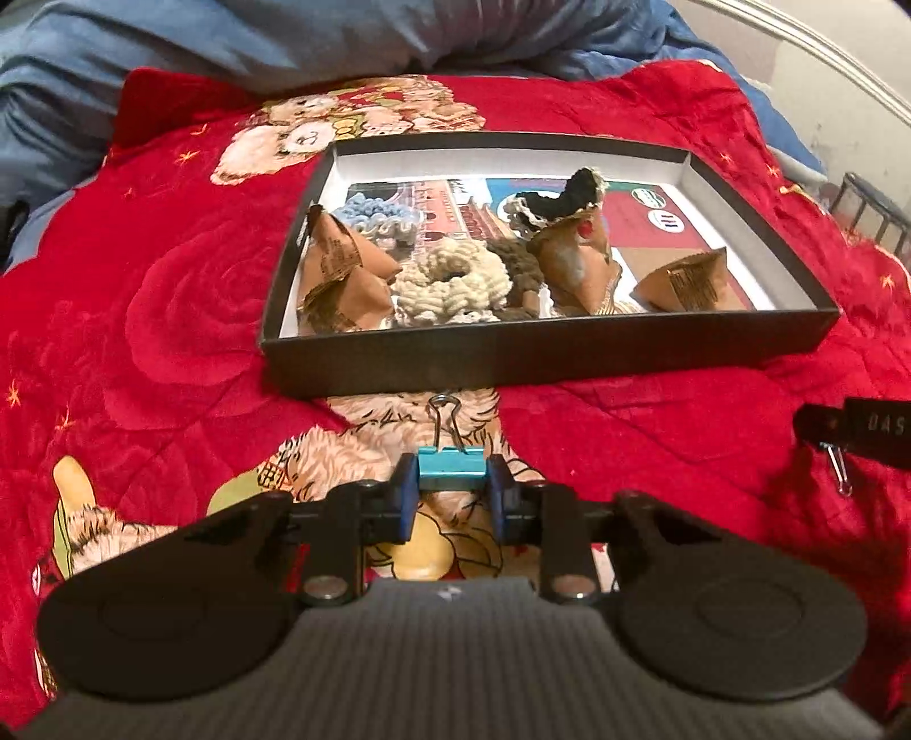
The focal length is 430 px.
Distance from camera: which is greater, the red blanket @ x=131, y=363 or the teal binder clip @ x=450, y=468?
red blanket

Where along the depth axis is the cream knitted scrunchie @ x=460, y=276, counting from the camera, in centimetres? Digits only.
18.4

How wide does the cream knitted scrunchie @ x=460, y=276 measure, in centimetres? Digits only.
4.9

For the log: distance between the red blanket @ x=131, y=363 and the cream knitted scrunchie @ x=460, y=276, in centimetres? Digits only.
18.7

